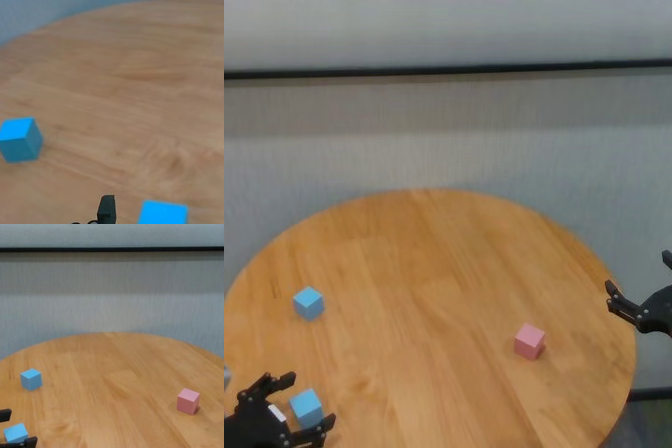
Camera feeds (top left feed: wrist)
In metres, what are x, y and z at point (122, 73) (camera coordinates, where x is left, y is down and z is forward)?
(-0.016, -0.051, 0.381)

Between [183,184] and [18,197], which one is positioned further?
[18,197]

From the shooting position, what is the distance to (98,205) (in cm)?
22.8

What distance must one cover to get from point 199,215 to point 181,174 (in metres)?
0.041

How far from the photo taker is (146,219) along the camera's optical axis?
17.3cm

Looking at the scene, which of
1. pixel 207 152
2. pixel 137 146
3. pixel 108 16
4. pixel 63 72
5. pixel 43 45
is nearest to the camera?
pixel 207 152

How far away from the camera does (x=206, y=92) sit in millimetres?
315

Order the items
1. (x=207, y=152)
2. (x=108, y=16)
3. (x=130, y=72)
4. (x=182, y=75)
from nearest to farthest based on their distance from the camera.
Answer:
(x=207, y=152), (x=182, y=75), (x=130, y=72), (x=108, y=16)

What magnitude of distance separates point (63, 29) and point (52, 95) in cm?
21.3

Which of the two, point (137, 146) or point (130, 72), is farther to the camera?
point (130, 72)

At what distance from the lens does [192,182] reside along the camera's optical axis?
22.5 cm

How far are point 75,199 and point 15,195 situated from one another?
0.056 metres

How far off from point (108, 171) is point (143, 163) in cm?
3.2

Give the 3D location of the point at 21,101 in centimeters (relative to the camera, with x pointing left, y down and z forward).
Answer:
(11.2, -1.2, 37.4)

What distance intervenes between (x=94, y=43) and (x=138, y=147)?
0.838ft

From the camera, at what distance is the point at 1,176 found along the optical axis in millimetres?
278

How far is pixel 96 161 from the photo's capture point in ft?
0.875

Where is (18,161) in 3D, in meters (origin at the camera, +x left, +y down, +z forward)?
(0.090, 0.048, 0.287)

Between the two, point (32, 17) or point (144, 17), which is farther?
point (32, 17)

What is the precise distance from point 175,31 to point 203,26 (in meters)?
0.047

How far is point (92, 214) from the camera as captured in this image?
0.223 meters

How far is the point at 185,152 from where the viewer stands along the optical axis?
0.252 meters

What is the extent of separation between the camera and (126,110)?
318 mm
